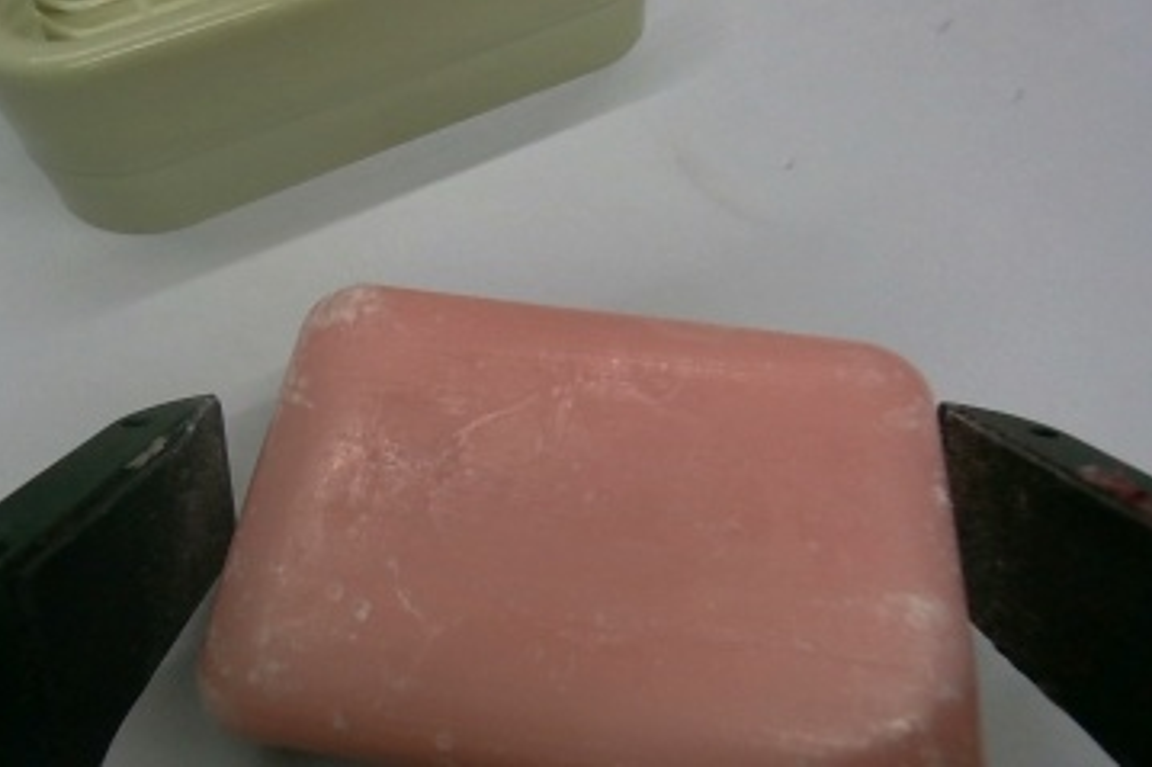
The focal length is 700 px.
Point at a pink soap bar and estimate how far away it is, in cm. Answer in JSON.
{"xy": [592, 543], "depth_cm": 7.0}
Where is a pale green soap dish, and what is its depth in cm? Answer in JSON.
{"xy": [287, 94], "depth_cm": 11.4}
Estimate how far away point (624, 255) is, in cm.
12.1
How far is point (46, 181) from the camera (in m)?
0.131
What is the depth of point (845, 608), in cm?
6.7
